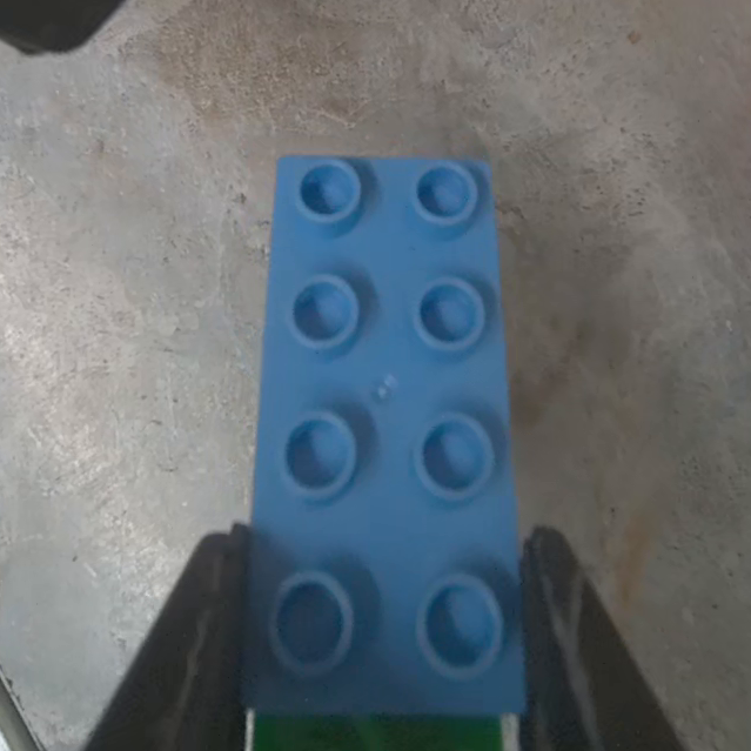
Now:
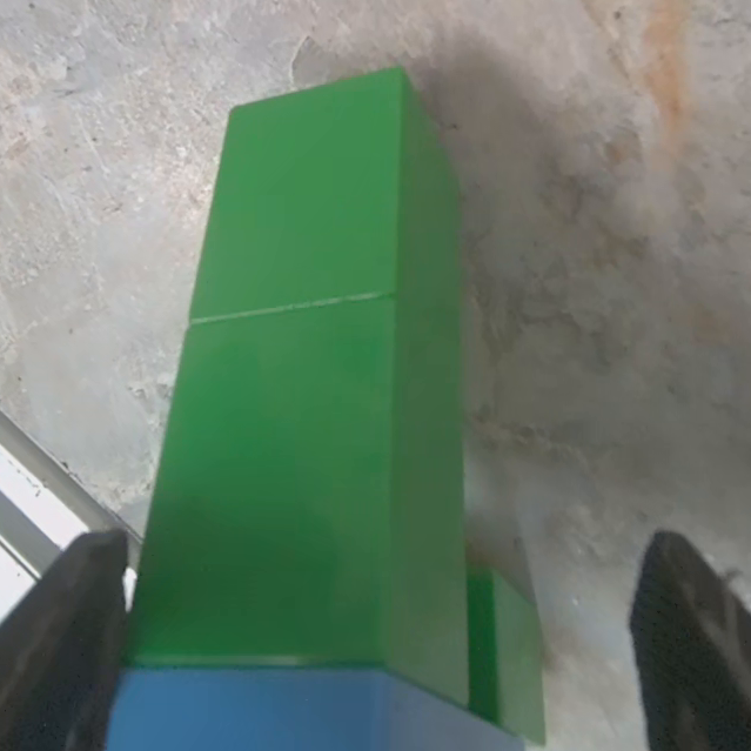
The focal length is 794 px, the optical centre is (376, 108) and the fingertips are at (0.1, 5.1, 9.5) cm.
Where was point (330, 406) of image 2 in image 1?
out of view
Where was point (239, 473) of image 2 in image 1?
out of view
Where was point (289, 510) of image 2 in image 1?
out of view
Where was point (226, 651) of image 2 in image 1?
out of view
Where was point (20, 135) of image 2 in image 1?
[103, 362]
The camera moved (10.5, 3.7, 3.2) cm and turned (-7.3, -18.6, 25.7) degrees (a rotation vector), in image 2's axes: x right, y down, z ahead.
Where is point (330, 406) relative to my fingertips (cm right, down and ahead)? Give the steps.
In image 1: out of view, so can't triangulate
Depth ≈ 9.9 cm
Right of the camera ≈ -0.6 cm
Down from the camera ≈ 3.5 cm
Offset = (right, down, depth) - fingertips = (-0.6, 3.5, 9.9) - (0.1, 5.1, 9.5) = (-0.7, -1.6, 0.4) cm
Between the fingers? maybe
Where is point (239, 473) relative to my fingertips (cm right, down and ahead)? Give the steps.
In image 1: out of view, so can't triangulate
Depth ≈ 9.8 cm
Right of the camera ≈ -1.7 cm
Down from the camera ≈ 4.2 cm
Offset = (right, down, depth) - fingertips = (-1.7, 4.2, 9.8) - (0.1, 5.1, 9.5) = (-1.8, -0.9, 0.3) cm
Between the fingers? maybe
